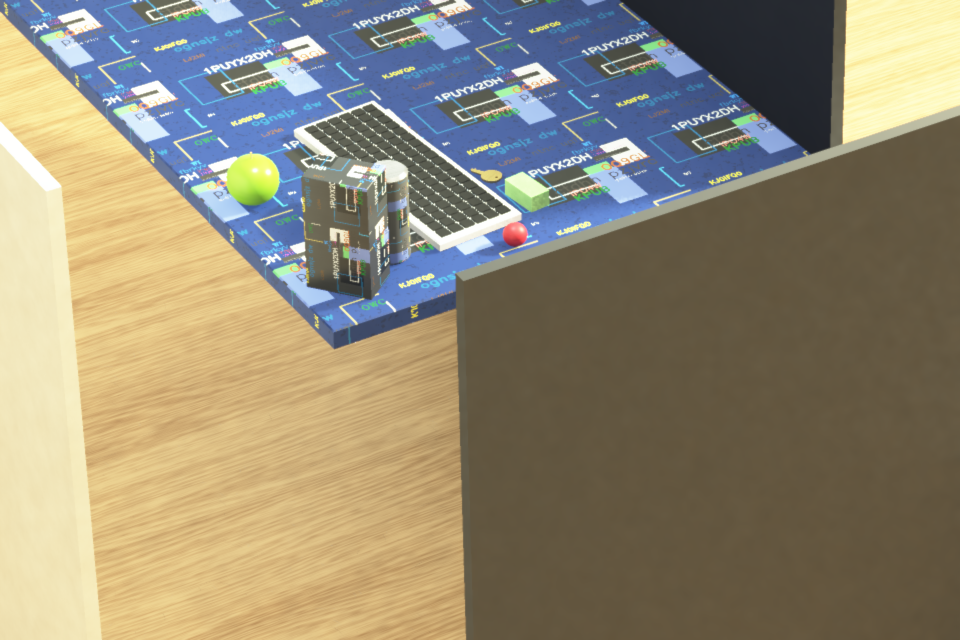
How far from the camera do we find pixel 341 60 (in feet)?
19.882

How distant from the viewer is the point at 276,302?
22.506ft

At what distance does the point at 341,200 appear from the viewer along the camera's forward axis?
548.1 centimetres

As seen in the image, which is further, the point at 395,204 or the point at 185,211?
the point at 185,211

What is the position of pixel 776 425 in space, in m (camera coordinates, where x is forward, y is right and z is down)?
(5.455, 0.376, 0.134)

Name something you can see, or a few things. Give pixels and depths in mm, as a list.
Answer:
- box (345, 226): 5502 mm
- block (527, 192): 5716 mm

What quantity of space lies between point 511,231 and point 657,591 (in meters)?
0.517

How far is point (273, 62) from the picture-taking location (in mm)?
6059

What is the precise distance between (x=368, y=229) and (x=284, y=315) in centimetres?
135.3

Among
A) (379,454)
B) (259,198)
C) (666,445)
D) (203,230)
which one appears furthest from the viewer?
(203,230)

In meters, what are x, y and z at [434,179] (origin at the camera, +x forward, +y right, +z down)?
(5.760, -0.061, -0.188)

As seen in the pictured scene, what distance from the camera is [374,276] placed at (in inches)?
218.25

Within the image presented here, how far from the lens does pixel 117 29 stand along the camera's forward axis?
6.146 meters

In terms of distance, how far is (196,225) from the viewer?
7.054 metres

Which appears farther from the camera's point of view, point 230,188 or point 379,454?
point 379,454

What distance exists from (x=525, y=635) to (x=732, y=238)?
1.892 feet

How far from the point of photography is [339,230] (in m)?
5.509

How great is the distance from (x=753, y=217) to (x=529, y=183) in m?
0.551
